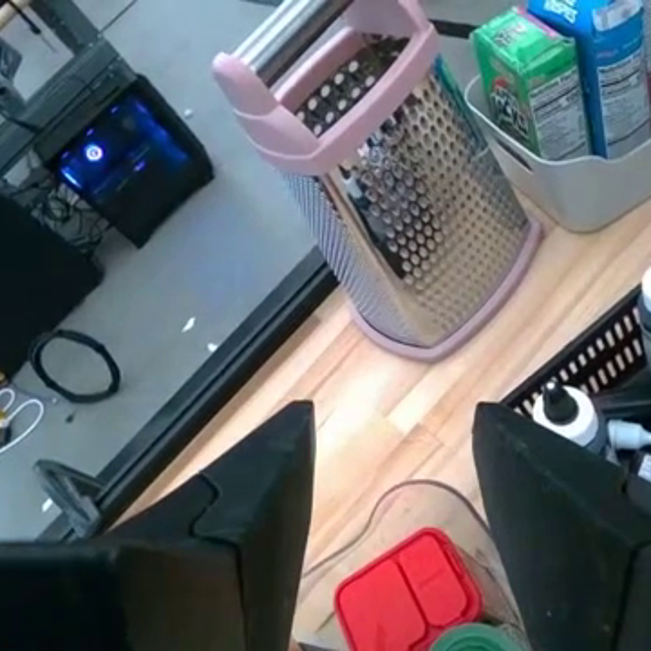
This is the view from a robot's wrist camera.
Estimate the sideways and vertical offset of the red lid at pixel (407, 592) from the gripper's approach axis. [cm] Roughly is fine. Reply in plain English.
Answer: Aligning the claw with the red lid at pixel (407, 592) in the gripper frame takes 2 cm right and 15 cm down.
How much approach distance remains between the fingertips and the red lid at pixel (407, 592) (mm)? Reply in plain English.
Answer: Measured along the approach axis, the fingertips are short of the red lid at pixel (407, 592) by 117 mm.
